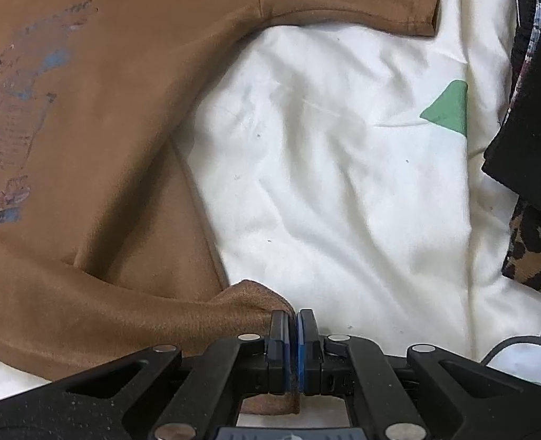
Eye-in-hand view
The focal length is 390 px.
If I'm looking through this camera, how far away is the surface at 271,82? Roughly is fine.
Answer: 25 cm.
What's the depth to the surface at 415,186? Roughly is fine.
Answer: 20 cm.
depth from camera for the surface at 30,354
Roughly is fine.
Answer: 20 cm.
